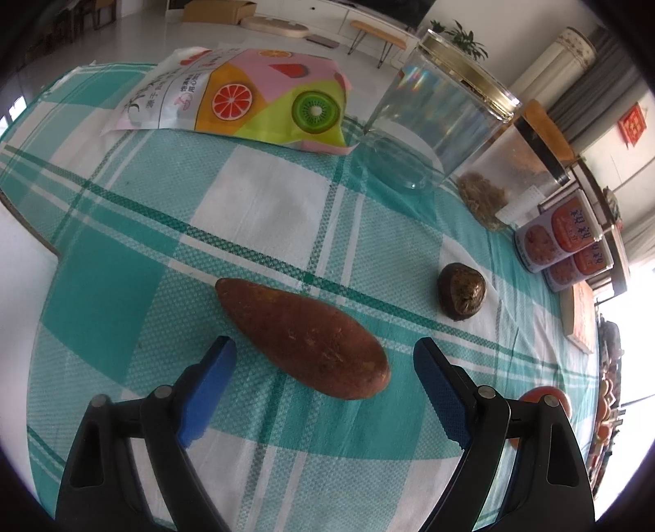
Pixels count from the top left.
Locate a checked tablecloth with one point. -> (254, 213)
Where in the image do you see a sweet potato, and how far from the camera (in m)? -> (301, 338), 0.101m
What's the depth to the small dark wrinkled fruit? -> 0.156m.
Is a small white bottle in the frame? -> No.
